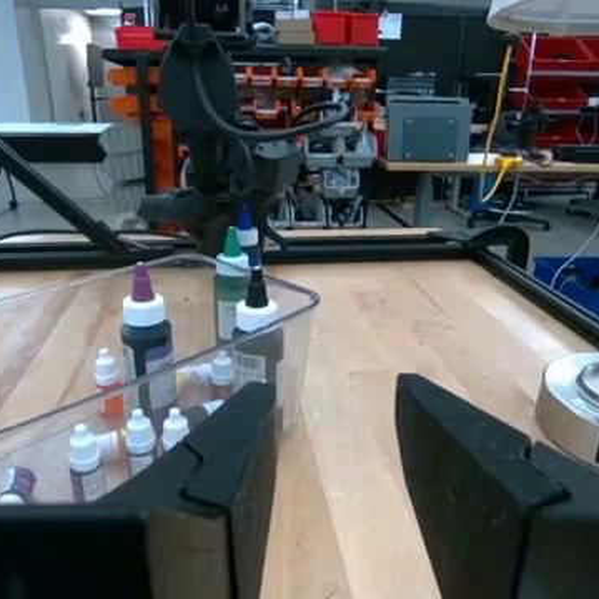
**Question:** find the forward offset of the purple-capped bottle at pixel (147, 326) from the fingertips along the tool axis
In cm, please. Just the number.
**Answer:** 20.3

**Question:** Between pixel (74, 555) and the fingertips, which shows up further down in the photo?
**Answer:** pixel (74, 555)

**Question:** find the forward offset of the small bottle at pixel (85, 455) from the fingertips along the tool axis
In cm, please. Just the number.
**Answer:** 10.8

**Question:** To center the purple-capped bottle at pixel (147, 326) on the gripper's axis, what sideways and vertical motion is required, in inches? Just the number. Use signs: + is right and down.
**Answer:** -3.7, 2.8

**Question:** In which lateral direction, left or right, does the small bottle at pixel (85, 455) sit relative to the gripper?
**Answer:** left

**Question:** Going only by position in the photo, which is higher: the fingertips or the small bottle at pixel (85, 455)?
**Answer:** the fingertips

